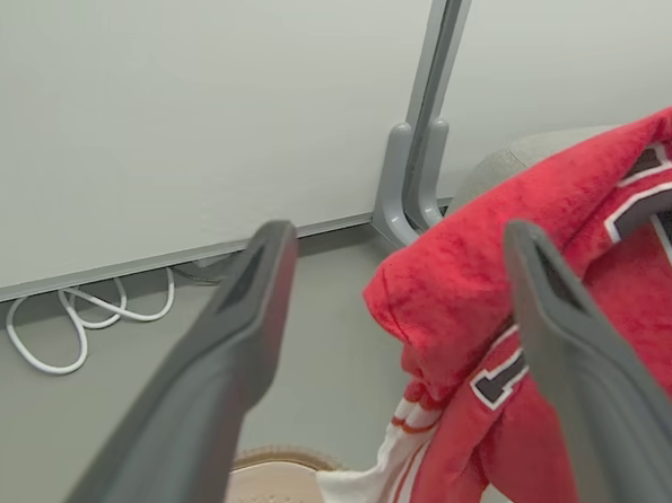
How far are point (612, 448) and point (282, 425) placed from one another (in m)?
0.645

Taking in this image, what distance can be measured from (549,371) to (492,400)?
11.6 cm

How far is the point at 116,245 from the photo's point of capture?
0.719 m

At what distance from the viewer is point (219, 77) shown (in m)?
0.647

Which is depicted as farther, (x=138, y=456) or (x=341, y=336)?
(x=341, y=336)

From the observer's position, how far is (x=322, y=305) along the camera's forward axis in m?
0.843

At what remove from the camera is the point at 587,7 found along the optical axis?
855 mm

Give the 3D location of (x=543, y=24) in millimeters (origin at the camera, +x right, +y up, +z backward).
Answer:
(335, 371, -833)

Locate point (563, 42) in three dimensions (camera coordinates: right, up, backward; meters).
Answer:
(0.388, 0.360, -0.878)

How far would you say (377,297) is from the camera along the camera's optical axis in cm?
17.6

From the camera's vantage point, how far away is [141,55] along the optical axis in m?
0.593

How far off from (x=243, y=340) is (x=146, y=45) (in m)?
0.585

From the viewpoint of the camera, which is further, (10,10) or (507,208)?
(10,10)

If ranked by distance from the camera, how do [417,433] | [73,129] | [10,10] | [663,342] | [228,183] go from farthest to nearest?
[228,183]
[73,129]
[10,10]
[417,433]
[663,342]

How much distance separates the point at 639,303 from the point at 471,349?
0.055 m

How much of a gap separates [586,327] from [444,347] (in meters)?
0.106

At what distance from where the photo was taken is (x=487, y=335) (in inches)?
6.99

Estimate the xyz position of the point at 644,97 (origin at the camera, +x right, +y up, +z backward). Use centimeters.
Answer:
(66.8, 33.4, -109.7)

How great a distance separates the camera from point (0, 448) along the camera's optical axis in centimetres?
61.6

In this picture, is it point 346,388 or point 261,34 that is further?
point 346,388

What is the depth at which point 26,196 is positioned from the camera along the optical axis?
630 mm

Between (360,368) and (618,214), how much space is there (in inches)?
24.60

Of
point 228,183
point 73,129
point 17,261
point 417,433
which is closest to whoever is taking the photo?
point 417,433
